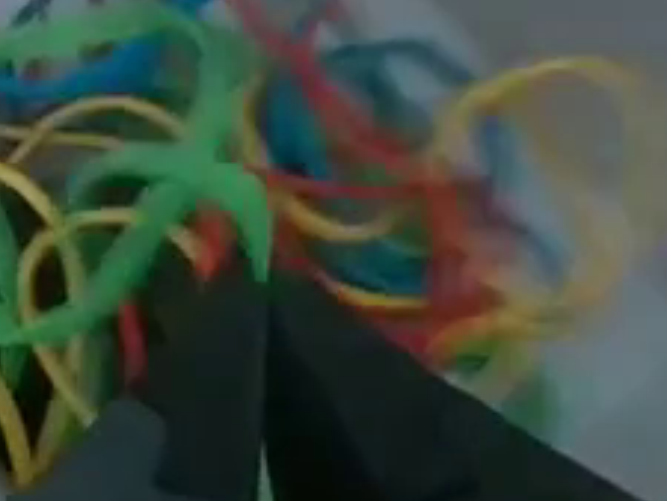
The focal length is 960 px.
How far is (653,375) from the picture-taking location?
21.1cm

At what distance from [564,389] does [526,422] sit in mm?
12

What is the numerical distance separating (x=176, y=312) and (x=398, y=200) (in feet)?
0.175

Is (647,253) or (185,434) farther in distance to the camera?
(647,253)

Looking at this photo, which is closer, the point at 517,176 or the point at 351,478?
the point at 351,478

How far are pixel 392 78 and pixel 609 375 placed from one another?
0.074m

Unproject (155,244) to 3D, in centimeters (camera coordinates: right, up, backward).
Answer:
(-2.7, 0.1, -14.2)

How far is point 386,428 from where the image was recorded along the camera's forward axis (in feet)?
0.239

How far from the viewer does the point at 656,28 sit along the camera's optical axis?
0.209 meters

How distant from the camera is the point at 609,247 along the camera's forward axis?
209 mm

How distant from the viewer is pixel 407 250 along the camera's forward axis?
0.597 feet

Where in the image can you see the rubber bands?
[179,220]

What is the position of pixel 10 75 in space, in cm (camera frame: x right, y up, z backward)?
(-5.5, 3.0, -15.7)

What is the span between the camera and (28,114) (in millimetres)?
158

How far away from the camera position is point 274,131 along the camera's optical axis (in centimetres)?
16.7

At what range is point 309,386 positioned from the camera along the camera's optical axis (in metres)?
0.082

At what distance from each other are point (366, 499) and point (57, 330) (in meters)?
0.088
